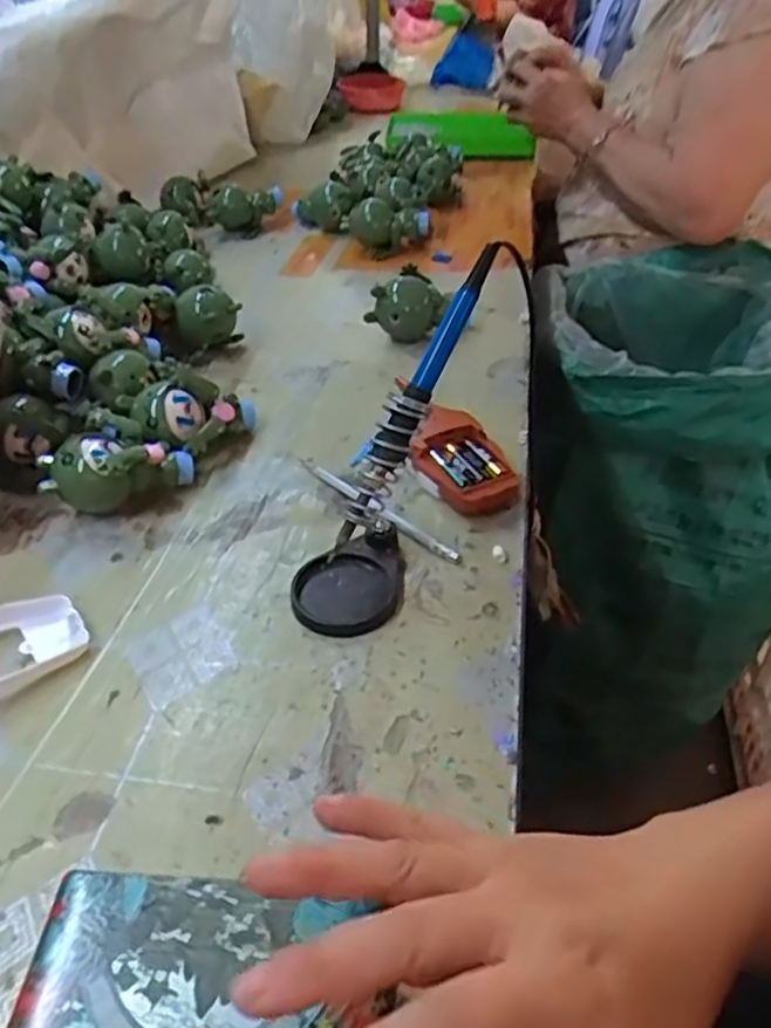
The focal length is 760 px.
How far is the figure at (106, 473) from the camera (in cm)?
55.1
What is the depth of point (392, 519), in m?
0.55
